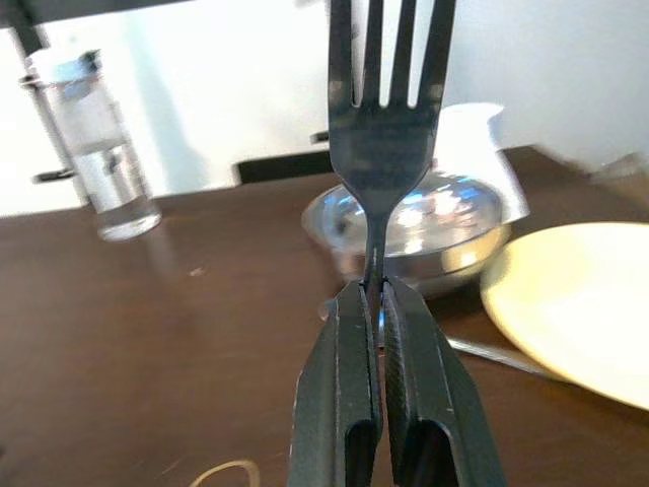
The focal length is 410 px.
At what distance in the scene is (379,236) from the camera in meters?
0.119

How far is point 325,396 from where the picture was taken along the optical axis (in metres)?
0.069

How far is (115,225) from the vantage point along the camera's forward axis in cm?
50.6

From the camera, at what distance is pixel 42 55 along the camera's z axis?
0.434 m

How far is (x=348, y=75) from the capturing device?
112 millimetres

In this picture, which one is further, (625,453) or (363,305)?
(625,453)

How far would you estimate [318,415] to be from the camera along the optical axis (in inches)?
2.59

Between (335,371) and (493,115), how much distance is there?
0.432 meters

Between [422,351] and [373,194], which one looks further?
[373,194]

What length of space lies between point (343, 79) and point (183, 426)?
0.225 m

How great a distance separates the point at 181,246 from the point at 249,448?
31.1 centimetres

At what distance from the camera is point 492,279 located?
0.304 m

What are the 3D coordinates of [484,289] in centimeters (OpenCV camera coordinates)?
(11.7, 3.7, 30.1)

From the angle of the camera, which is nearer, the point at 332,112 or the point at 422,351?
the point at 422,351

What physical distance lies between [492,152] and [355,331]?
1.251ft

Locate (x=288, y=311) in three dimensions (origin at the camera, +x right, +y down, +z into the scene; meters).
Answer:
(-0.029, 0.059, 0.336)

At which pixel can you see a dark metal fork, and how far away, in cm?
[385, 113], 11.3 cm

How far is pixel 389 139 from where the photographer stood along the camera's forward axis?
0.375 feet
